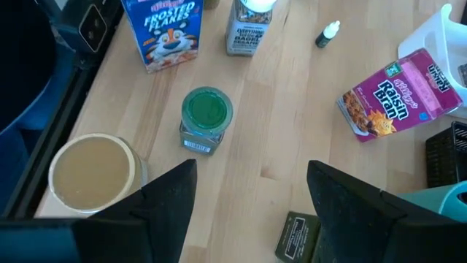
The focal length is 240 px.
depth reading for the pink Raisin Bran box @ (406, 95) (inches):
10
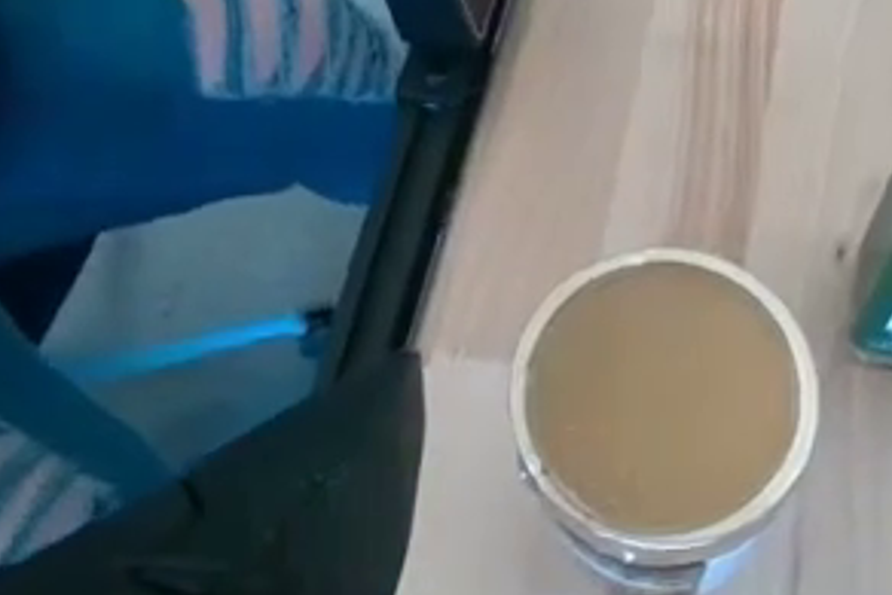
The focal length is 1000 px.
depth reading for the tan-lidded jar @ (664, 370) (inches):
7
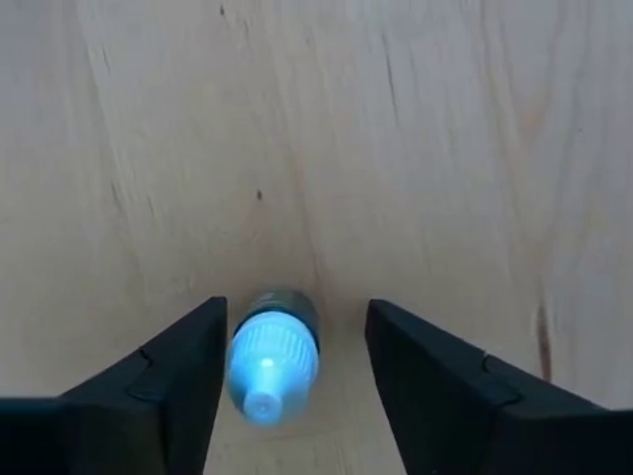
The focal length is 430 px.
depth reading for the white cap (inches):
3
